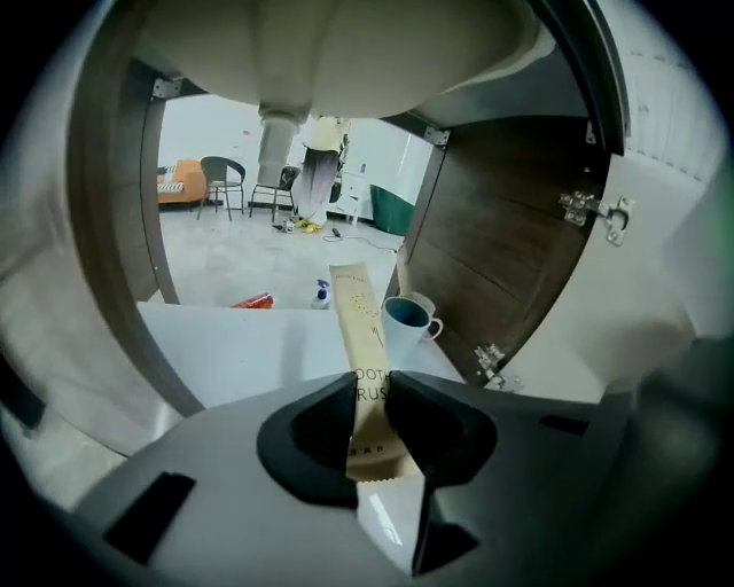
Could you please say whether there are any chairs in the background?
Yes, there are.
the depth at the red tube at 255,302 (cm)?
57.4
The white cabinet floor at 228,343 — depth (cm)?
24.7
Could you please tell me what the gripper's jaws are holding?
A beige paper packet
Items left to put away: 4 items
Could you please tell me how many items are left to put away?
4 items
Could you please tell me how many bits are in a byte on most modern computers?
Eight bits
Give me the depth of the small spray bottle at 321,295. (in cm)
53.5
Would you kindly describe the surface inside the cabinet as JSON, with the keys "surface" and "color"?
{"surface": "cabinet floor", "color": "white"}
